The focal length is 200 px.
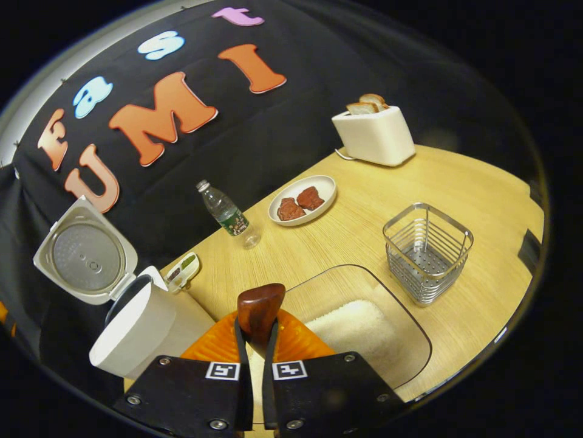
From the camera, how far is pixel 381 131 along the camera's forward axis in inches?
14.78

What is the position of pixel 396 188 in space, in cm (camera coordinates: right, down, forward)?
(24.5, -7.8, 39.1)

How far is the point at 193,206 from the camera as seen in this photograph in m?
0.701

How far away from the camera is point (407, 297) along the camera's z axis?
8.30 inches

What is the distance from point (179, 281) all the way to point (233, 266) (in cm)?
23.6

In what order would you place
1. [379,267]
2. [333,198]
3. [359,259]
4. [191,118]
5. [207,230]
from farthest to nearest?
[207,230] → [191,118] → [333,198] → [359,259] → [379,267]

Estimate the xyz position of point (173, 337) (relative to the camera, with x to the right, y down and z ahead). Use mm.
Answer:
(-145, 179, 173)

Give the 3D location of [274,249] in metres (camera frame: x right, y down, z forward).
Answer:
(-0.040, 0.083, 0.455)

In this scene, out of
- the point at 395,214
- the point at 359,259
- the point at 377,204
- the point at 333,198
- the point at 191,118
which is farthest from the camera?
the point at 191,118

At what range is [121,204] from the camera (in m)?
0.578

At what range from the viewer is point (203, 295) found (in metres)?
0.438

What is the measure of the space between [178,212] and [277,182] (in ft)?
1.410

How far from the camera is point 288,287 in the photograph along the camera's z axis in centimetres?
34.0

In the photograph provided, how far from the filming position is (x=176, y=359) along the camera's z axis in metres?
0.051

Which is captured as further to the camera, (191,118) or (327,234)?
(191,118)

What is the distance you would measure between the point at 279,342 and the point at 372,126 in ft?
1.581

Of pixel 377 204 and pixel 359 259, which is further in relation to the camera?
pixel 377 204

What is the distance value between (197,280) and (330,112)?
0.876 metres

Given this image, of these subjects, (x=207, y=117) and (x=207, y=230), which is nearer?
(x=207, y=117)

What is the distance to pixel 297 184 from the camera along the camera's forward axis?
603mm

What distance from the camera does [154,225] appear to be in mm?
676

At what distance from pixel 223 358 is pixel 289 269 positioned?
31.8cm

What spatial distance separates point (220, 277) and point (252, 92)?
72.8 centimetres
